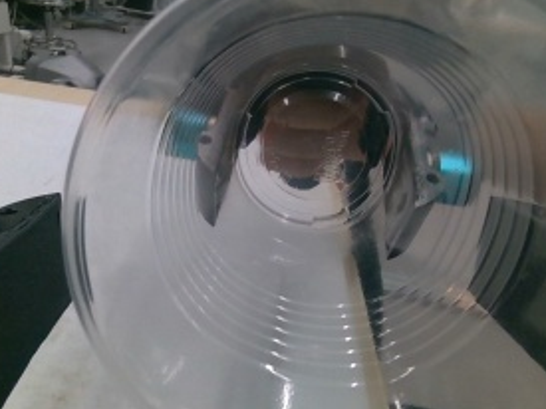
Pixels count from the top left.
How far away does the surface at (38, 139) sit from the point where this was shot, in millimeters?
419
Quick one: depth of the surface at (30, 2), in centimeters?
285.9
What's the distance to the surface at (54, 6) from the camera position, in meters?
2.964
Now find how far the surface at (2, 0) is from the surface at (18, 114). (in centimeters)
255.9
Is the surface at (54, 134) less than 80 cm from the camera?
Yes
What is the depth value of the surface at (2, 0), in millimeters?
2375
